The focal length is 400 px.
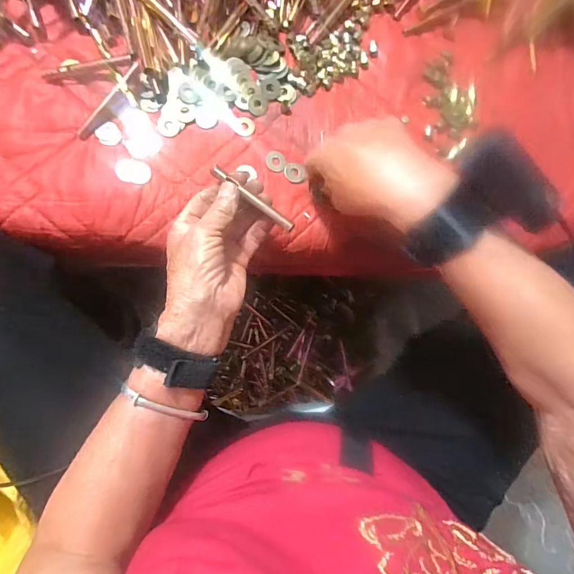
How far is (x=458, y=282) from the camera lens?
28.9cm

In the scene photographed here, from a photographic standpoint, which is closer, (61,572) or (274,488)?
(61,572)

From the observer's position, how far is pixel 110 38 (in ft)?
1.35

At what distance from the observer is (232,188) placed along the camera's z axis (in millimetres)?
345

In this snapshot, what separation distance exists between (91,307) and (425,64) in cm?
46.6

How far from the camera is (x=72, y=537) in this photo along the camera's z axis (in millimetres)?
272

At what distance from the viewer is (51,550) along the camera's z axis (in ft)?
0.89

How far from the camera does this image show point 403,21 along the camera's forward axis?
0.47 m

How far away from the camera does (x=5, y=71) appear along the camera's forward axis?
0.40m

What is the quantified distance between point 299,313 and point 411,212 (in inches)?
19.30

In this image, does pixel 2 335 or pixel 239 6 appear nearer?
pixel 2 335

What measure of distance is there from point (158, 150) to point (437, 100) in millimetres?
316

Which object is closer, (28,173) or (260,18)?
(28,173)

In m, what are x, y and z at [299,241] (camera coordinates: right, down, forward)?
(0.013, -0.047, 0.418)

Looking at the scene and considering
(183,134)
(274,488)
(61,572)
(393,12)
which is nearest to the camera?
(61,572)

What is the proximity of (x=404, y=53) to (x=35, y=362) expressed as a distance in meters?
0.52

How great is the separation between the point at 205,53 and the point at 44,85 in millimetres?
164

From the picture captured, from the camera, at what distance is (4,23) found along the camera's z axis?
39.7 cm

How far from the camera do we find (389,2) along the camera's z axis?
0.47m

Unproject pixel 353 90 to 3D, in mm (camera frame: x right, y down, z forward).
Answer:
(74, -218, 445)

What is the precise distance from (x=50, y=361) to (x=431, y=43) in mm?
553

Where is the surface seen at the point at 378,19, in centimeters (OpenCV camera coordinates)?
(10.5, -30.7, 46.1)

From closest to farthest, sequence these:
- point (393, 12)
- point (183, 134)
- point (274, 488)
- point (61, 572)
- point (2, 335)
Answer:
1. point (61, 572)
2. point (274, 488)
3. point (2, 335)
4. point (183, 134)
5. point (393, 12)
